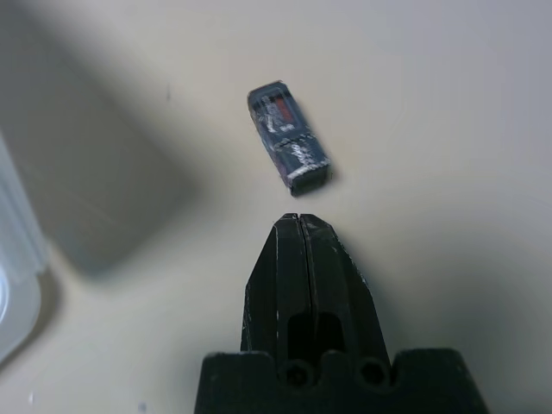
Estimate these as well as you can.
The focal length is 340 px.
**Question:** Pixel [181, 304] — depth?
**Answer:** 11.7 centimeters

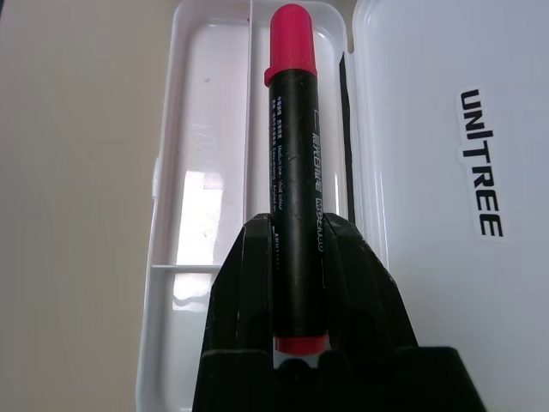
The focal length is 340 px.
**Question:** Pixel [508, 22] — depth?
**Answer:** 11.1 centimeters

